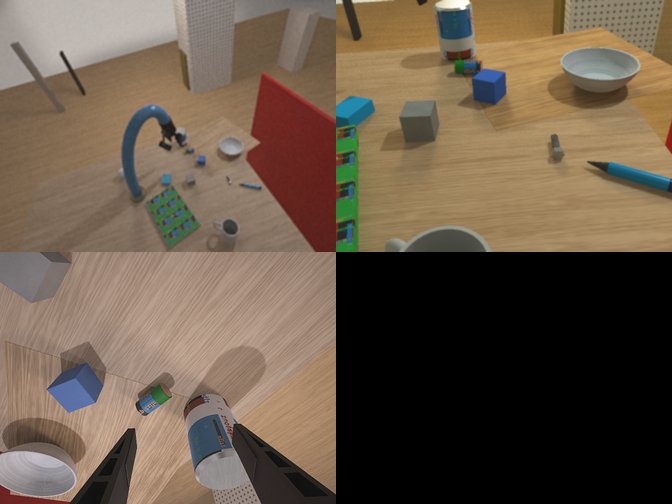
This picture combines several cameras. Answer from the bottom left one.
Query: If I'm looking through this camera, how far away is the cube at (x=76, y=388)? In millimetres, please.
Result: The depth is 215 millimetres.
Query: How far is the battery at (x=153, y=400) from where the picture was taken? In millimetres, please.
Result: 252 millimetres or so.
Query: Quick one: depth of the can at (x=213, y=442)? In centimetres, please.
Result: It's roughly 20.3 centimetres from the lens.
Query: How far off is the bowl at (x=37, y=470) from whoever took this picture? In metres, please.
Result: I'd estimate 0.341 metres.
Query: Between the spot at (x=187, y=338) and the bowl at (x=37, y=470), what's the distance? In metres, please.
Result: It comes to 0.370 metres.
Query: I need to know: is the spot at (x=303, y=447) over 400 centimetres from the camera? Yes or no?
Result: no
